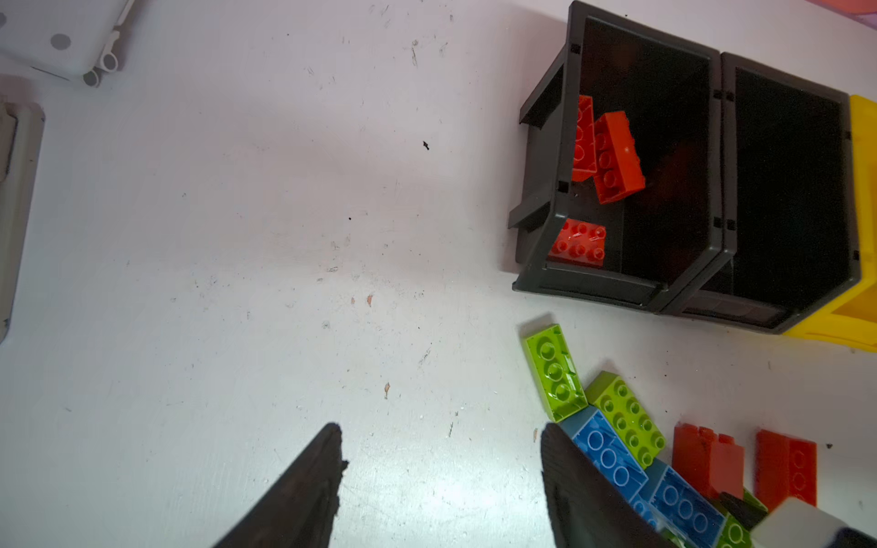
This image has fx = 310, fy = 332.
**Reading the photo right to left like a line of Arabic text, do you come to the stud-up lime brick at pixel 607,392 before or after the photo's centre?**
Before.

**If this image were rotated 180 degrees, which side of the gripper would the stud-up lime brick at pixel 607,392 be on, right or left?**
Left.

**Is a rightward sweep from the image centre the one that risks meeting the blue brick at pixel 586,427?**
Yes.

